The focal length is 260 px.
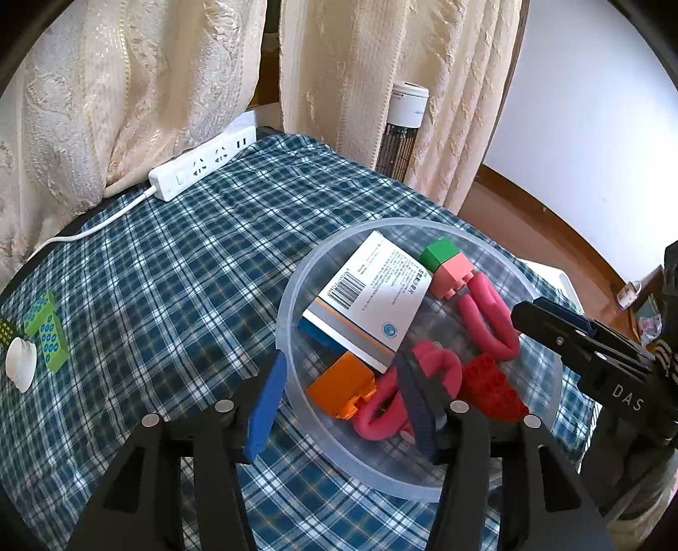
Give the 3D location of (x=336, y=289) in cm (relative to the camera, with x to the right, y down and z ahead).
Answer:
(-0.2, 0.2, 17.1)

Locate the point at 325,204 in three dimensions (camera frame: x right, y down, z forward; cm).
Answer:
(-1.6, -9.4, 28.6)

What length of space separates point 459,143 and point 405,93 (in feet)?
2.32

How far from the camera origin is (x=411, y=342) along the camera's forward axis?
0.19 meters

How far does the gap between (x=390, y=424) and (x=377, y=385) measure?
2.6 centimetres

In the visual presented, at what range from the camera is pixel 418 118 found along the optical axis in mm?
478

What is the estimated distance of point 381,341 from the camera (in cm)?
16.2

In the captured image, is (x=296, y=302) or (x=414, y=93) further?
(x=414, y=93)

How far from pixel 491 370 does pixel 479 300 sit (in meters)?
0.06

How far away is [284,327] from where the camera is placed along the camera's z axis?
0.500 ft

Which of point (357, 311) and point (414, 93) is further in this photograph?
point (414, 93)

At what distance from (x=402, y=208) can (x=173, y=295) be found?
26.1cm

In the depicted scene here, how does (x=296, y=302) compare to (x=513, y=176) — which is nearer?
(x=296, y=302)

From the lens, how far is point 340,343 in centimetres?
15.4

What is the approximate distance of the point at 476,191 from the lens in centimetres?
193.9

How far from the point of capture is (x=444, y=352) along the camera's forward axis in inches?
6.22

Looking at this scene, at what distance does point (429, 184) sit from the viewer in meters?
1.12
